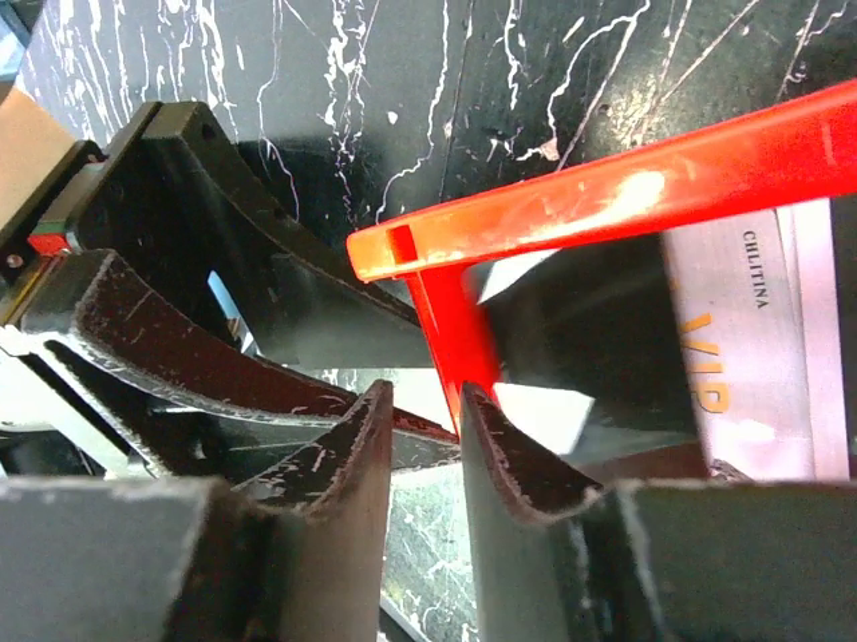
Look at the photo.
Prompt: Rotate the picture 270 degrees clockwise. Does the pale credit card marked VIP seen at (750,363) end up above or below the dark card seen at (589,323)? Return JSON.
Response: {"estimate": "above"}

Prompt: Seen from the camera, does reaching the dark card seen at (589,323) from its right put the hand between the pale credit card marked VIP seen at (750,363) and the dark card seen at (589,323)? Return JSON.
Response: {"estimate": "yes"}

